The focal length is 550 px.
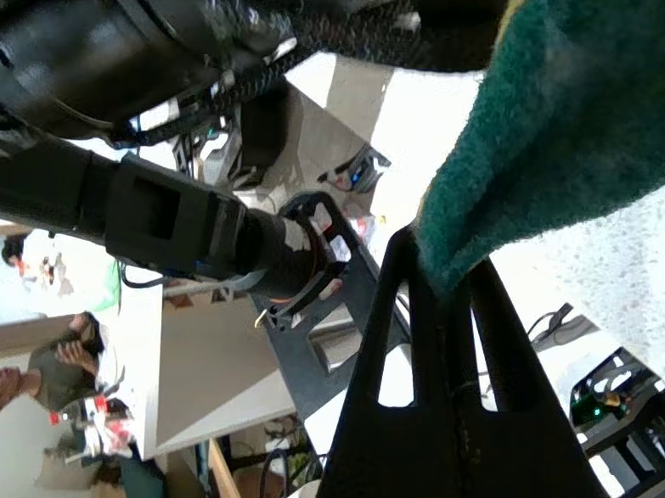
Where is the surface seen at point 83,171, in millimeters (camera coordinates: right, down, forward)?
(-173, -54, 399)

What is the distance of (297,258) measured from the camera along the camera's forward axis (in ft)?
1.837

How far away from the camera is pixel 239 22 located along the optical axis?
136mm

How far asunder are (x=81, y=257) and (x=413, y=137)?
1.378 m

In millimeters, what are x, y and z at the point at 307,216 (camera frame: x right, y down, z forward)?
(-27, -35, 609)

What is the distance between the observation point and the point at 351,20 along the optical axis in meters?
0.122

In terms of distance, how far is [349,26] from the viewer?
0.397ft

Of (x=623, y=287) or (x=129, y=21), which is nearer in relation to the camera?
(x=129, y=21)

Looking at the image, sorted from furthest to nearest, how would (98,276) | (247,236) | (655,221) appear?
(98,276)
(247,236)
(655,221)

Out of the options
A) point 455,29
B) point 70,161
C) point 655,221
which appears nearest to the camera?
point 455,29

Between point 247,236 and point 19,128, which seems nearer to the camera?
point 19,128

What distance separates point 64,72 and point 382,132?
0.328 m

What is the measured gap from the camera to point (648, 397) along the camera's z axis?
36.04 inches

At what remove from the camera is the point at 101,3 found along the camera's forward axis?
145mm

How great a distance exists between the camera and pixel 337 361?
1.821ft

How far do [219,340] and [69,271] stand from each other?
0.609m

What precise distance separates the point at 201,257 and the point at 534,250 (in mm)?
267

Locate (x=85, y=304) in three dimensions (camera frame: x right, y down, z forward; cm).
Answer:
(-69.9, 15.8, 161.1)

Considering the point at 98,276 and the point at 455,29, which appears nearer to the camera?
the point at 455,29

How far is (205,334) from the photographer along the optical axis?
6.743 feet

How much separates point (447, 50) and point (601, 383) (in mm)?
1049

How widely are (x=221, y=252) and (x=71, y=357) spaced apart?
8.150 ft

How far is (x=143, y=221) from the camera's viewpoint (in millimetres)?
425
